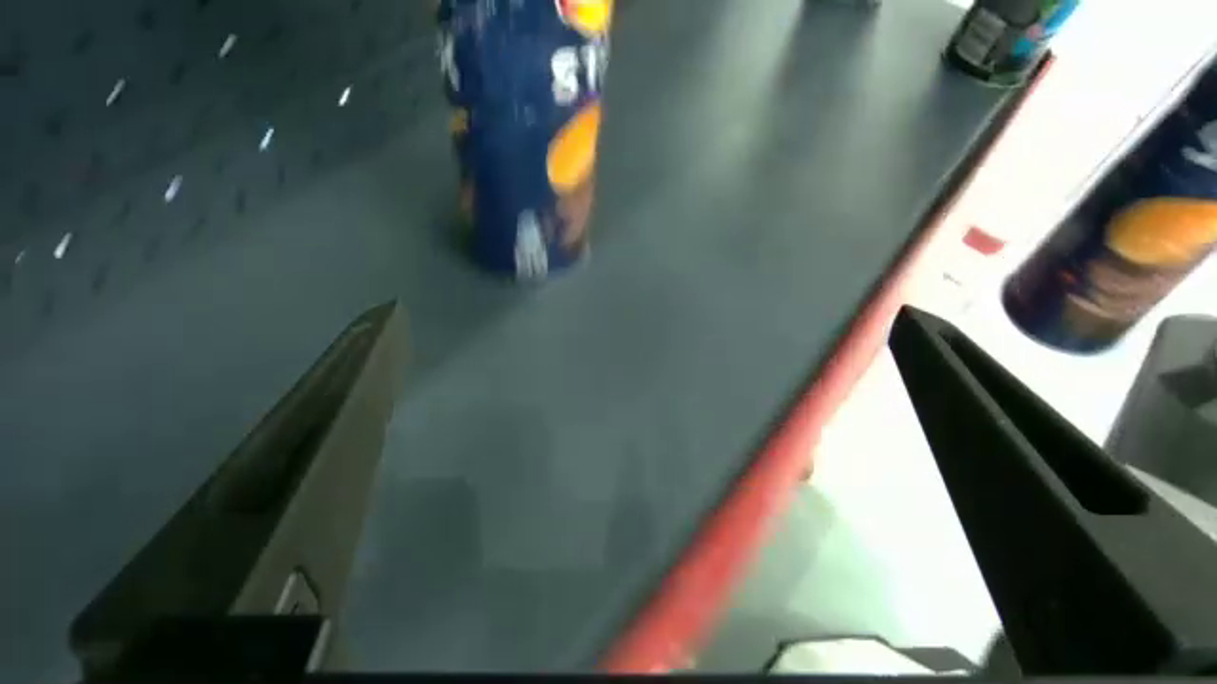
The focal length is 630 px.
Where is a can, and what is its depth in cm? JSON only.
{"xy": [521, 48], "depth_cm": 22.1}
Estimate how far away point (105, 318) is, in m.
0.292
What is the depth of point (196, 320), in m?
0.295
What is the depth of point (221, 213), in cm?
32.2
